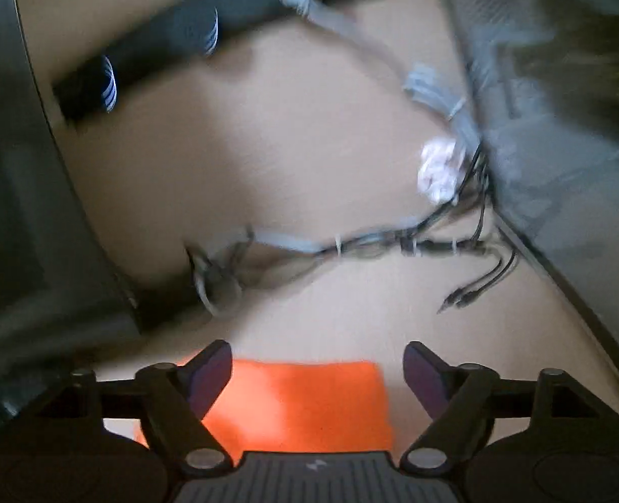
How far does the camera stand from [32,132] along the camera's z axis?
0.253 m

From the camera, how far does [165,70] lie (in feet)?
1.312

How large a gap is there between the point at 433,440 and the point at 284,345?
1.101ft

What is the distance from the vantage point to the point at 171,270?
0.530 metres

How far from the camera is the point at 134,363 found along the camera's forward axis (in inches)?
17.71

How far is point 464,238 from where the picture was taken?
408 millimetres

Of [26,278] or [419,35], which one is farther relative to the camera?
[419,35]

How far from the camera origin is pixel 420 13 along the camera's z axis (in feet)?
1.199

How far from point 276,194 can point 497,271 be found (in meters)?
0.285

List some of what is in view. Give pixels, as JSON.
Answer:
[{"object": "cloth", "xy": [306, 405]}]

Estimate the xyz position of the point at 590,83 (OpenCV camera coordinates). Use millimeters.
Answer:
(204, -125, 199)

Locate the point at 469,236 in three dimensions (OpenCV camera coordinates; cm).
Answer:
(18.4, -1.8, 41.0)

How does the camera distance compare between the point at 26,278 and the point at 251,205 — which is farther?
the point at 251,205

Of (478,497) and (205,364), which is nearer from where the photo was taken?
(478,497)

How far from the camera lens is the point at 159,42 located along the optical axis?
371mm

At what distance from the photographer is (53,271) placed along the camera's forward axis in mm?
304

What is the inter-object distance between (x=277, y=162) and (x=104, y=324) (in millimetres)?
278

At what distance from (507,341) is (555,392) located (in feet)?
0.771
